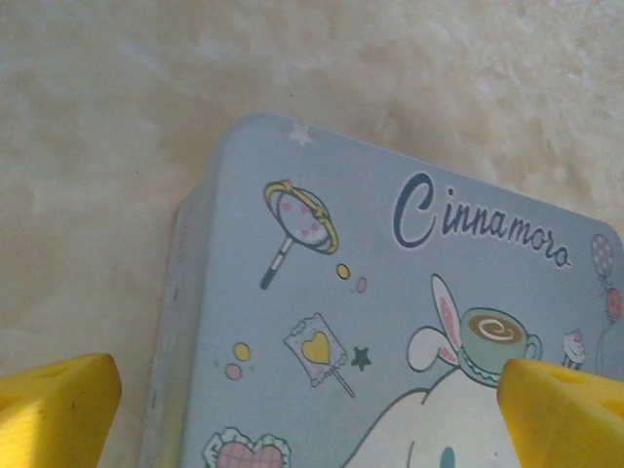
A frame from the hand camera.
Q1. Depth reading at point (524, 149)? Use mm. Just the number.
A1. 265

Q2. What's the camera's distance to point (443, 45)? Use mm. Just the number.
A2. 241

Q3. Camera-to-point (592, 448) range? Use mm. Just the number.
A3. 66

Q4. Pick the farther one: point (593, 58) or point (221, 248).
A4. point (593, 58)

